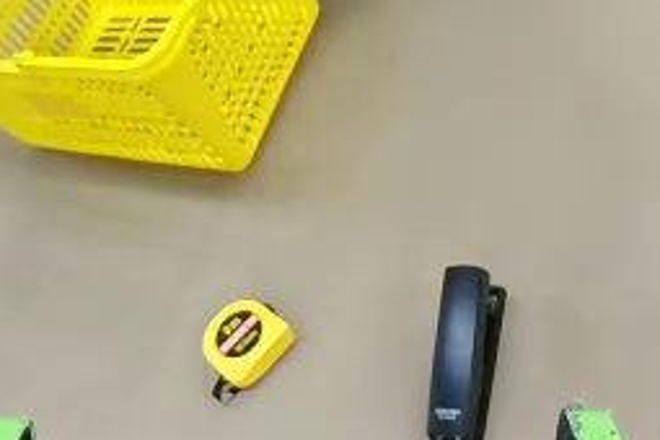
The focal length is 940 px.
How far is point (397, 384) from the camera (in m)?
0.631
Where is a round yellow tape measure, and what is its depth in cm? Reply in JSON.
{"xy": [247, 337], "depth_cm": 67.8}
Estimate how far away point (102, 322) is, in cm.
76.9
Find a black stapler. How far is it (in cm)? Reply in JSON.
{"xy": [472, 306], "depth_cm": 58.7}
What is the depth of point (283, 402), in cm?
65.8
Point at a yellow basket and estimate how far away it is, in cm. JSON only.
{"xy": [195, 3], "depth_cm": 65.3}
